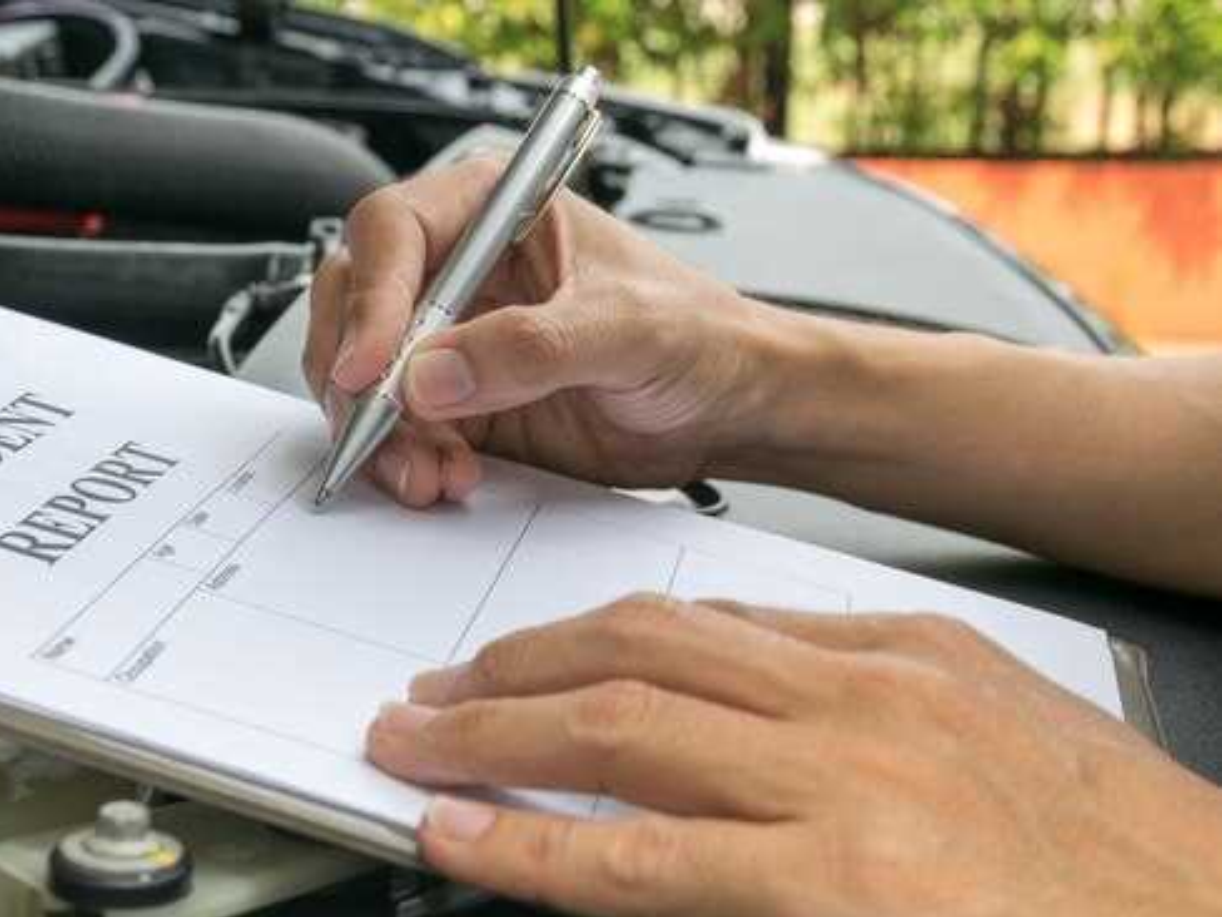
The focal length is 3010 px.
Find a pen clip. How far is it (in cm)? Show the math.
Location: (562, 176)
Edge pixels: (517, 244), (599, 113)
Size in the image = √((599 − 517)² + (244 − 113)²) = 155 px
Real size ≈ 4.0 cm
Depth = focal length × real size ÷ size in the image = 3010 × 4.0 ÷ 155 = 77.7 cm
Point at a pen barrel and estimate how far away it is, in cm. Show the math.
Location: (514, 199)
Edge pixels: (419, 311), (582, 88)
Size in the image = √((582 − 419)² + (311 − 88)²) = 276 px
Real size ≈ 7.0 cm
Depth = focal length × real size ÷ size in the image = 3010 × 7.0 ÷ 276 = 76.3 cm
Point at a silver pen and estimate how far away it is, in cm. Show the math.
Location: (474, 259)
Edge pixels: (314, 504), (599, 73)
Size in the image = √((599 − 314)² + (504 − 73)²) = 517 px
Real size ≈ 13.0 cm
Depth = focal length × real size ÷ size in the image = 3010 × 13.0 ÷ 517 = 75.7 cm
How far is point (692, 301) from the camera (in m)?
0.769
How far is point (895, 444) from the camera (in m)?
0.803
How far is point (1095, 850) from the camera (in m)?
0.589
